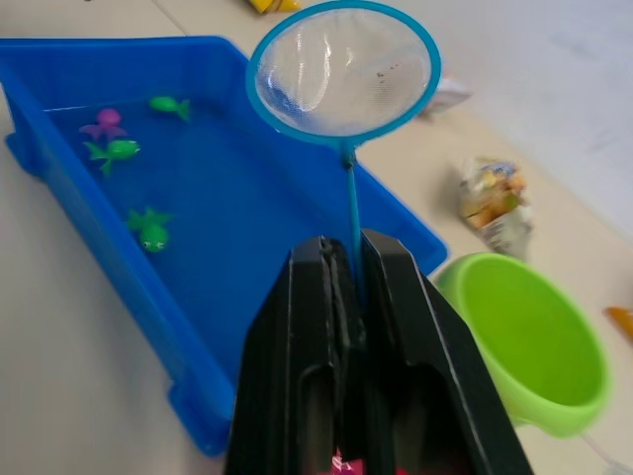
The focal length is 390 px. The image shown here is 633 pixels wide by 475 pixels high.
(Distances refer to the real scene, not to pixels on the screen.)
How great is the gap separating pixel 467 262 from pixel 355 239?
17.0 centimetres

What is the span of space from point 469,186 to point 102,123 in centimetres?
35.4

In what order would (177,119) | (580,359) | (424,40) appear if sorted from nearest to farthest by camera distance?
(424,40) → (580,359) → (177,119)

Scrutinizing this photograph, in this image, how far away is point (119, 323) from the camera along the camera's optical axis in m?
0.225

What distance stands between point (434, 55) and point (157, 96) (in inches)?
9.83

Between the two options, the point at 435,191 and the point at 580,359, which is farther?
the point at 435,191

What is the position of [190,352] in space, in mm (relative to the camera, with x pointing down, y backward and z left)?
(51, -165, 54)

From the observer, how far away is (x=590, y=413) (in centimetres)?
20.6

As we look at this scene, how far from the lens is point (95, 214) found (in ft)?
0.632

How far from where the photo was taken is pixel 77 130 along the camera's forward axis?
27.7cm

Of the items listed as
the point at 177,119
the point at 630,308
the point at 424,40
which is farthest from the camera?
the point at 630,308

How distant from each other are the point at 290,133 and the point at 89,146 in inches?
7.66

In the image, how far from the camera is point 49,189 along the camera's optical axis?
0.256 metres

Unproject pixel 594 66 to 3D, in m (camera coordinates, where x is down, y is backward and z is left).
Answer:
(-0.259, -0.590, -0.430)

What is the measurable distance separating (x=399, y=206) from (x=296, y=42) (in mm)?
156

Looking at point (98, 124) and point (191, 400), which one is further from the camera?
point (98, 124)

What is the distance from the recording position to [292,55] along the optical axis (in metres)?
0.160

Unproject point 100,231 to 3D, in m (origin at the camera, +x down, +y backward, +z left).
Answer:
(-0.002, -0.203, 0.114)

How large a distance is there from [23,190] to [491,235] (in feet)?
1.392

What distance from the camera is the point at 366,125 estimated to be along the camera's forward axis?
147mm

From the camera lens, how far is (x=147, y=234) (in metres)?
0.250

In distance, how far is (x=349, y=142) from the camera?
0.148m

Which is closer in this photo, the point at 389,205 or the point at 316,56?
the point at 316,56
